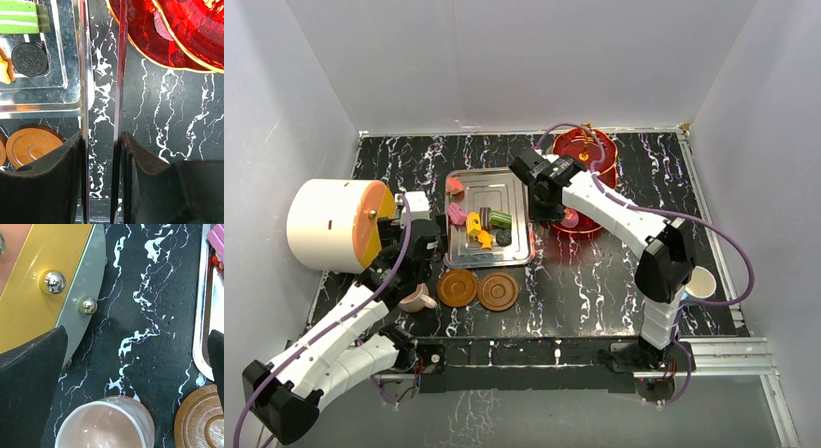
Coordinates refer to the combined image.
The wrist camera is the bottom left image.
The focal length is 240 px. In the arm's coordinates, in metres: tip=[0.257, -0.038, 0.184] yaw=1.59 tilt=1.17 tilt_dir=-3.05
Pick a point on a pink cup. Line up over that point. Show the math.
Pink cup: at (105, 425)
Going straight down, the gripper lands at: (160, 357)
Gap right in the image ≈ -0.070 m
Gap up in the image ≈ -0.083 m
Image right, in the arm's axes = (cos(yaw), sin(yaw)) = (cos(1.59), sin(1.59)) = (-0.019, 1.000)
Image up, in the arm's axes = (-sin(yaw), cos(yaw)) = (-1.000, -0.019)
Move = gap right × image right + gap up × image up = -0.070 × (-0.019, 1.000) + (-0.083) × (-1.000, -0.019) = (0.084, -0.068) m
Target = tip + move = (0.257, -0.038) + (0.084, -0.068) = (0.341, -0.106) m
Length of the move = √(0.084² + (-0.068)²) = 0.108 m
Lined up already (within 0.02 m)? 0.108 ≥ 0.02, so no
